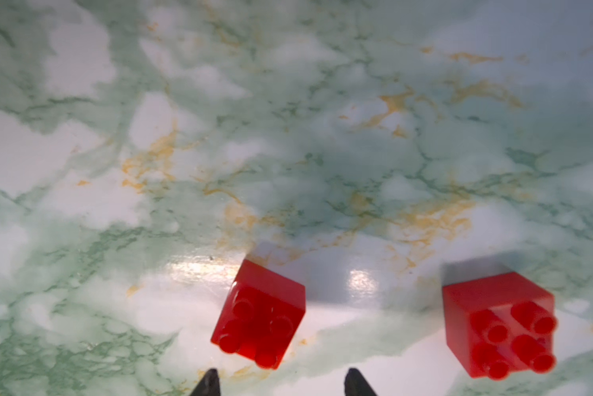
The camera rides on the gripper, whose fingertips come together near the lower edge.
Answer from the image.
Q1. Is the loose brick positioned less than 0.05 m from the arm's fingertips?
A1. yes

